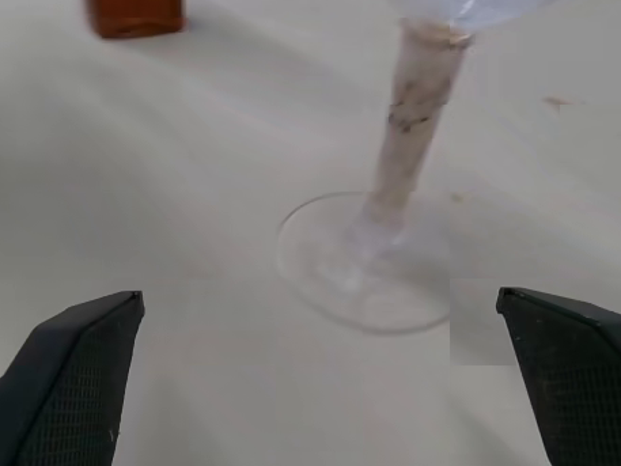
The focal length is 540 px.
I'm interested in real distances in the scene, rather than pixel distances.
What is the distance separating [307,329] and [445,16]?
93 mm

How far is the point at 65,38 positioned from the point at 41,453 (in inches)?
11.73

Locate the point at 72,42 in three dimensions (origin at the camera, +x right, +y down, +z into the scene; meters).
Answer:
(-0.135, -0.108, 0.298)

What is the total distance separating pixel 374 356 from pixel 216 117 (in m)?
0.146

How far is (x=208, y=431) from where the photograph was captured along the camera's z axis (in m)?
0.129

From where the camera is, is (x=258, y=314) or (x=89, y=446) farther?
(x=258, y=314)

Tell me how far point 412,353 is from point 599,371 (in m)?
0.089

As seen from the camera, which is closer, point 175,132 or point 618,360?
point 618,360

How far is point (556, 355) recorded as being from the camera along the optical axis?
0.284 feet

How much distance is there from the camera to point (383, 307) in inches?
6.95

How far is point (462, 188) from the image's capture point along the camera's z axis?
237mm

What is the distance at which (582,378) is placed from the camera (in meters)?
0.079

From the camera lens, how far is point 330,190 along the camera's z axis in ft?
0.729

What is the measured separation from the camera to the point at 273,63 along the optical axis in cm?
30.9

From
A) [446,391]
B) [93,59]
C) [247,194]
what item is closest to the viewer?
[446,391]

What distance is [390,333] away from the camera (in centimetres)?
16.8

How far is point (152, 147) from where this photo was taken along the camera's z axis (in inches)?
8.96

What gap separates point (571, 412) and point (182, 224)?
0.469 ft

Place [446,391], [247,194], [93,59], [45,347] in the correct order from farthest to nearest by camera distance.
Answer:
[93,59] → [247,194] → [446,391] → [45,347]

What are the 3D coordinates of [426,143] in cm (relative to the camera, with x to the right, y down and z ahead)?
(3.5, -2.7, 17.0)

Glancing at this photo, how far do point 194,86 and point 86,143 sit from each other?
0.244 feet

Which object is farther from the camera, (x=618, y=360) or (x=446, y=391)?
(x=446, y=391)

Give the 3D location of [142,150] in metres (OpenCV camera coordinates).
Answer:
(-0.072, -0.035, 0.225)
